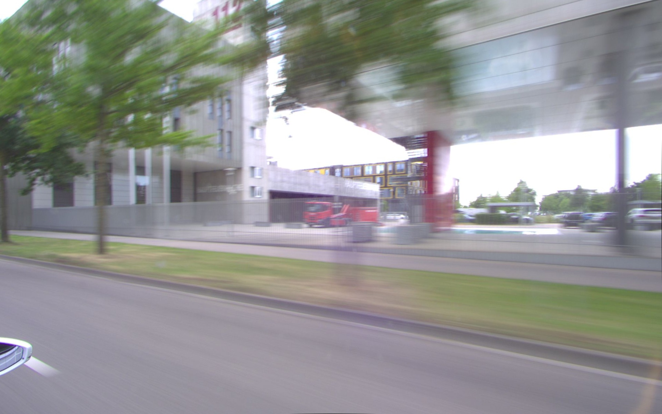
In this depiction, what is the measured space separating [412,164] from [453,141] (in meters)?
3.93

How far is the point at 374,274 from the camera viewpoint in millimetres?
8892

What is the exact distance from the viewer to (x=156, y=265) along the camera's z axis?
9.21 m

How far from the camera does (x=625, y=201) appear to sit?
10.1 metres

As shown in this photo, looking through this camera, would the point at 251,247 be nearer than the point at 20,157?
Yes

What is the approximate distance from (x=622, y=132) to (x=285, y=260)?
37.6 feet

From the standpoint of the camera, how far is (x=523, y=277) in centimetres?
882

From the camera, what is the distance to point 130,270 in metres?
8.55

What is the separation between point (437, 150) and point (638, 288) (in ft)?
56.7

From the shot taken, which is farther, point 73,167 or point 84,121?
point 73,167

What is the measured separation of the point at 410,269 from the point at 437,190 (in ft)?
50.4

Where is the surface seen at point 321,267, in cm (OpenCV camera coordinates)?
(-29, 157, 1026)

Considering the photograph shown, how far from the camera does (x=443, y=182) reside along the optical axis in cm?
2525

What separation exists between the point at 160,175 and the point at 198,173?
18.3 ft

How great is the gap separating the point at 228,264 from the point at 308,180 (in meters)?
45.3

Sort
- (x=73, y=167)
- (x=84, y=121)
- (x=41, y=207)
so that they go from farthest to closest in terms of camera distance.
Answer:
(x=41, y=207) > (x=73, y=167) > (x=84, y=121)

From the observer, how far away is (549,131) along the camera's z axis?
2401cm

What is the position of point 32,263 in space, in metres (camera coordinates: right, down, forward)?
(-9.89, 1.60, 11.20)

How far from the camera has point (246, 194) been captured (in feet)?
143

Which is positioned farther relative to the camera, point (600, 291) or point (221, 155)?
point (221, 155)

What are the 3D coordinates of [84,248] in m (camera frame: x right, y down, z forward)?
(-10.45, 1.45, 14.36)

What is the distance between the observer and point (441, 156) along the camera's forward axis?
24.7m

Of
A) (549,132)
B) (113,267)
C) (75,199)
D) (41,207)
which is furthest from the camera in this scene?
(75,199)
